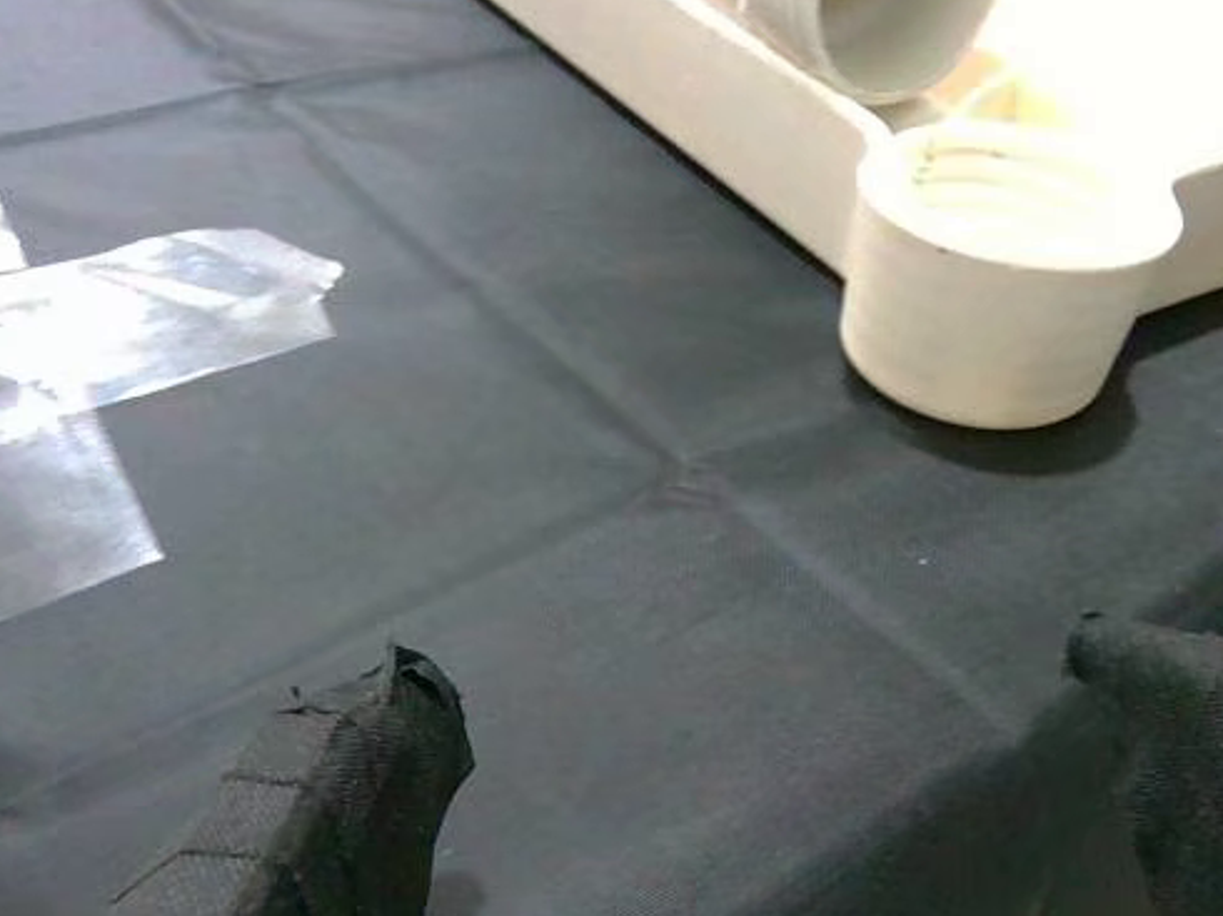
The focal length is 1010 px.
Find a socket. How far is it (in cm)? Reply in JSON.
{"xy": [994, 265], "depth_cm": 17.9}
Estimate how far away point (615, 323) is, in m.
0.228
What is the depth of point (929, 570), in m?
0.178
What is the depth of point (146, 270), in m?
0.227
